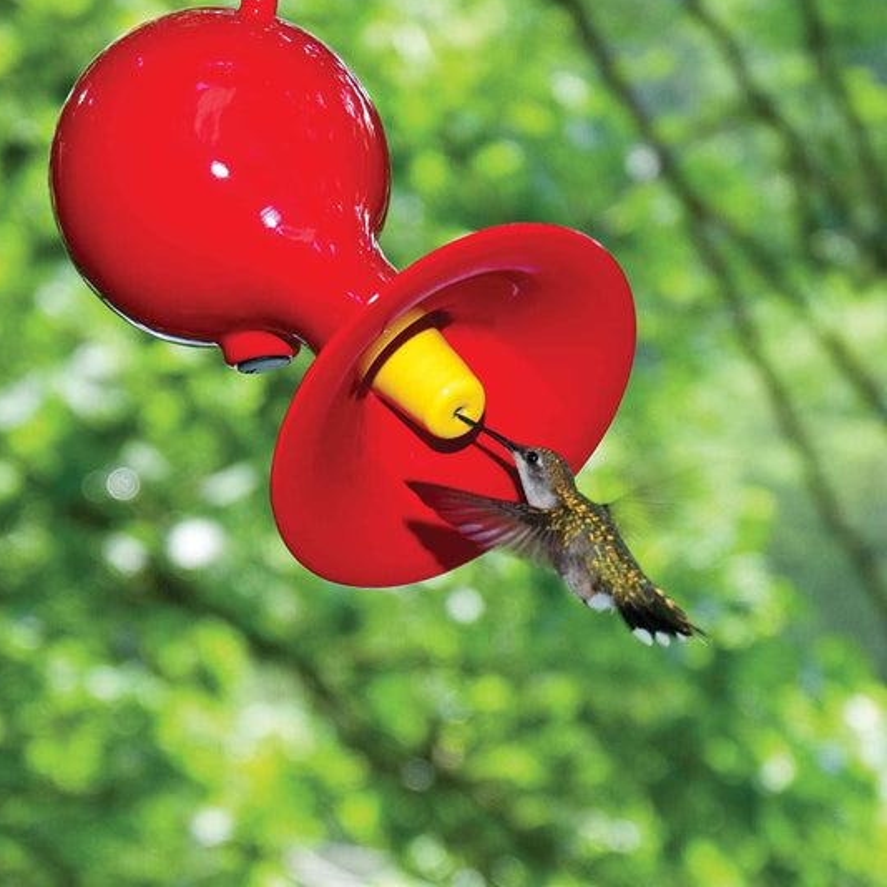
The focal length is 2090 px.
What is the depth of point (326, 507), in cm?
51.6
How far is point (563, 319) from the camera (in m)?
0.541
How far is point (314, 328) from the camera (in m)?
0.513
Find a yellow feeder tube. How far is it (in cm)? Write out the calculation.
Location: (424, 377)
Edge pixels: (382, 334), (469, 431)
Size in pixels = √((469 − 382)² + (431 − 334)²) = 130 px
Actual size ≈ 3.2 cm
Depth = focal length × actual size / size in pixels = 2090 × 3.2 / 130 = 51.4 cm
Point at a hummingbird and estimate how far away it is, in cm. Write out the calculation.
Location: (563, 539)
Edge pixels: (457, 416), (700, 632)
Size in pixels = √((700 − 457)² + (632 − 416)²) = 325 px
Actual size ≈ 8.7 cm
Depth = focal length × actual size / size in pixels = 2090 × 8.7 / 325 = 55.9 cm
